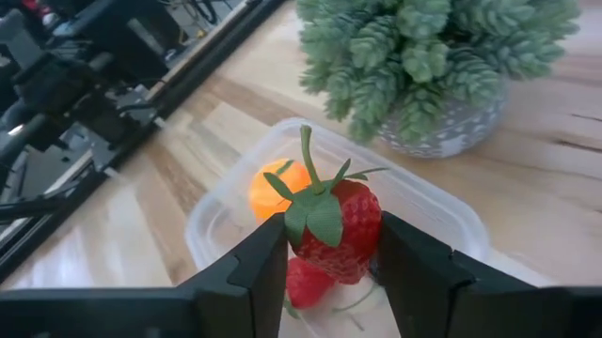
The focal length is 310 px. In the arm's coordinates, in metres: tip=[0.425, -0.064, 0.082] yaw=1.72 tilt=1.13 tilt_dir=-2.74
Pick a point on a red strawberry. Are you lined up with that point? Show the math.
Red strawberry: pixel (335, 225)
Where the gripper would land if lowered vertically: (332, 222)
Error right in the image: about 0.006 m
Error up in the image: about -0.012 m
Image right, in the arm's axes = (cos(yaw), sin(yaw)) = (cos(1.72), sin(1.72)) = (-0.149, 0.989)
Image up, in the arm's axes = (-sin(yaw), cos(yaw)) = (-0.989, -0.149)
Move = error right * image right + error up * image up = 0.006 * (-0.149, 0.989) + (-0.012) * (-0.989, -0.149) = (0.011, 0.008) m
Goal = tip + move = (0.425, -0.064) + (0.011, 0.008) = (0.436, -0.056) m
Distance to move = sqrt(0.011^2 + 0.008^2) = 0.014 m
Lined up (within 0.02 m)? 0.014 < 0.02, so yes
